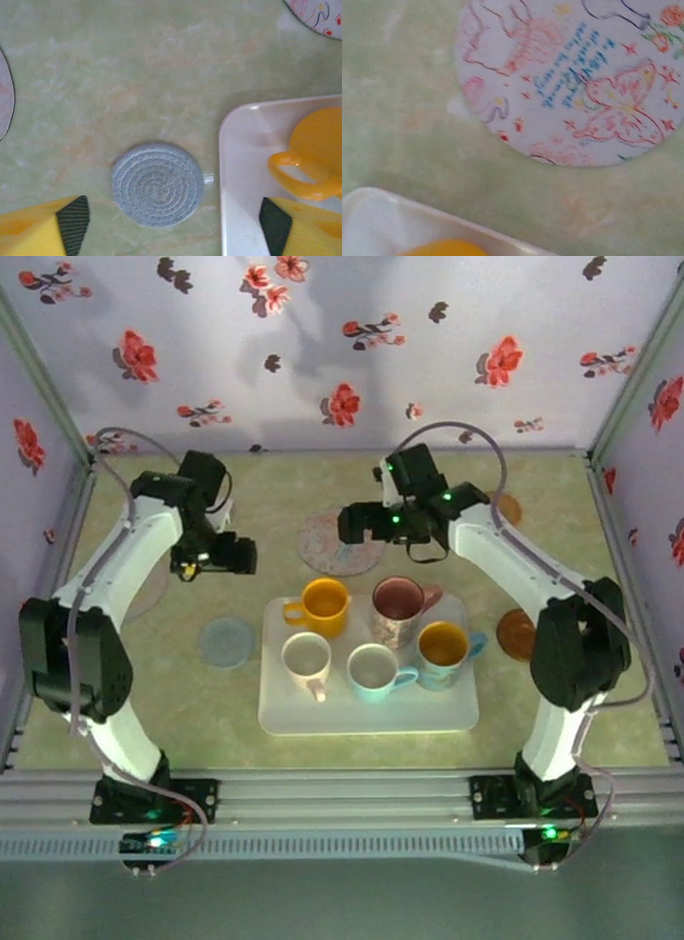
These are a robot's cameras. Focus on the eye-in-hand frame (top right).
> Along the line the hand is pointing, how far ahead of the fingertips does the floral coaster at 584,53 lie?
Around 18.2 cm.
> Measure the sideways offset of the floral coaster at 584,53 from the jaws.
Right by 4.7 cm.
